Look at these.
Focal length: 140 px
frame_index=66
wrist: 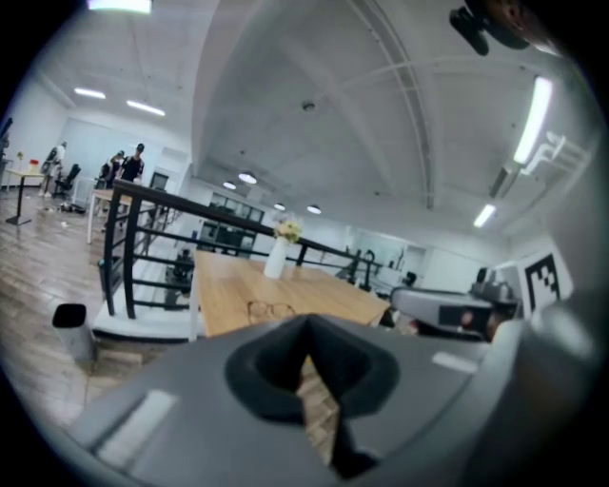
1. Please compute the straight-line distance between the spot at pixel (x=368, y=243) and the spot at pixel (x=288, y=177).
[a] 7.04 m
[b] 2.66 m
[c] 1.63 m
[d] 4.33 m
d
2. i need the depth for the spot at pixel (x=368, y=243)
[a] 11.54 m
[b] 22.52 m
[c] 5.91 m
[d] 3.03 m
c
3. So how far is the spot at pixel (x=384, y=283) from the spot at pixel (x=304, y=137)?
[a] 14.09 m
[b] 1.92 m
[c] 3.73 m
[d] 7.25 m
c
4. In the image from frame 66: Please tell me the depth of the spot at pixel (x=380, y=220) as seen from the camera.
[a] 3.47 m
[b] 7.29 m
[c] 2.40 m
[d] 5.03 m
d
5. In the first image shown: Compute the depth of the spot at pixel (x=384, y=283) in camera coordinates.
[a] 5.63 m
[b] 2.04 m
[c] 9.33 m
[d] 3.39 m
b
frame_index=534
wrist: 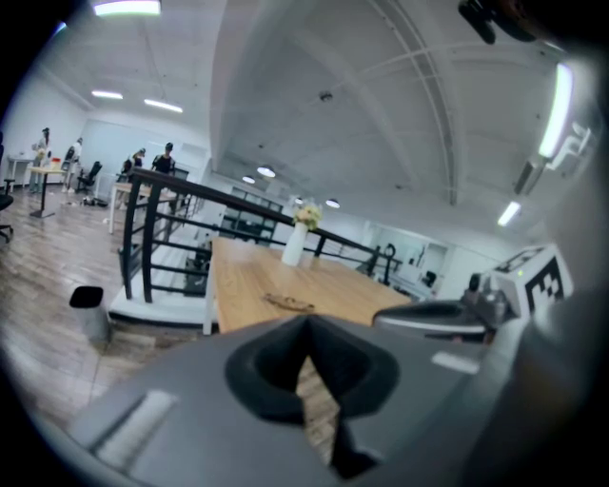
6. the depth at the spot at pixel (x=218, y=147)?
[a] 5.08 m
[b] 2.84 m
b
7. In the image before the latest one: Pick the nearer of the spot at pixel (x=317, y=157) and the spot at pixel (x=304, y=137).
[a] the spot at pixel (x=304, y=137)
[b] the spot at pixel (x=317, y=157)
a
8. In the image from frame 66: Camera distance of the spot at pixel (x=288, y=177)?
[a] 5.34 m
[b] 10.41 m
a
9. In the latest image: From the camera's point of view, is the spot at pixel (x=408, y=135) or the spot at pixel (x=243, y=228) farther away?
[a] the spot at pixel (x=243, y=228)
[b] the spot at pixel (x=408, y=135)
a
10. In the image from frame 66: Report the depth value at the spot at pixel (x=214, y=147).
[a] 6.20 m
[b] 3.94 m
b
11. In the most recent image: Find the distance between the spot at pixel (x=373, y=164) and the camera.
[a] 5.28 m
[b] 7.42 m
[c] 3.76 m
c
